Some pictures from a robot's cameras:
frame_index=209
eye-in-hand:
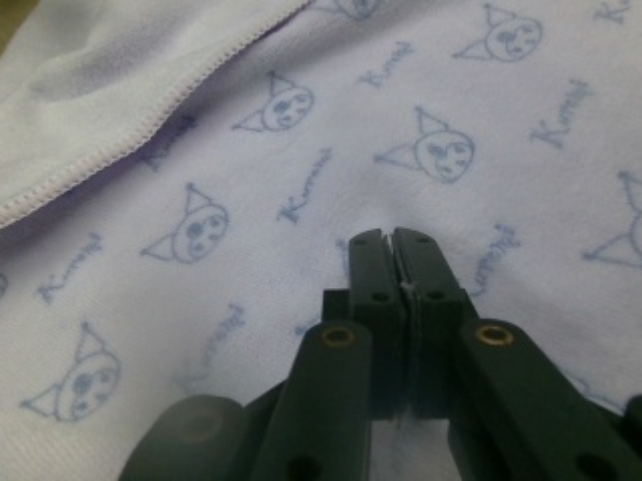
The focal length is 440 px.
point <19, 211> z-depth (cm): 15.5
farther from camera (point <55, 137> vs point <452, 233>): point <55, 137>
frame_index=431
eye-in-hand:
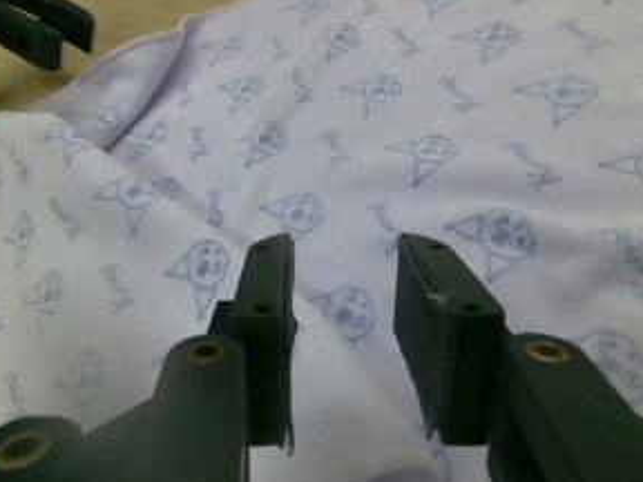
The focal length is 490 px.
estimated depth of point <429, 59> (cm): 24.4
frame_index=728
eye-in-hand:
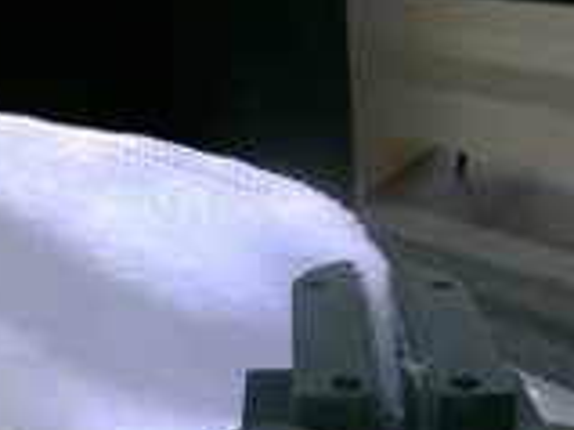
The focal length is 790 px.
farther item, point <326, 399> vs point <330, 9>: point <330, 9>
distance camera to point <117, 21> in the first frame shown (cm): 20.8
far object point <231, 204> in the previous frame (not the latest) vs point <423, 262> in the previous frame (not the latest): point <231, 204> in the previous frame (not the latest)
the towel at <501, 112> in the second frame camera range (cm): 21.0
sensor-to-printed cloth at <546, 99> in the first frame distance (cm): 12.0
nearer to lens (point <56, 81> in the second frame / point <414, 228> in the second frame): point <414, 228> in the second frame
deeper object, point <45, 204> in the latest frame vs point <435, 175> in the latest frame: point <435, 175> in the latest frame
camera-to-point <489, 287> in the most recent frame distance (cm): 171.0
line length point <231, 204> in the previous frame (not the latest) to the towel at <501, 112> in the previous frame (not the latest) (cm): 12.7
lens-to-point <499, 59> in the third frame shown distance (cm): 158.0
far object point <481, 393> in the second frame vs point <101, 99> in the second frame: point <101, 99> in the second frame
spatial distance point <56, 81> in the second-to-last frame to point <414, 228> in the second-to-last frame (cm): 32.2
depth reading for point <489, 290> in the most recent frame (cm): 170.2
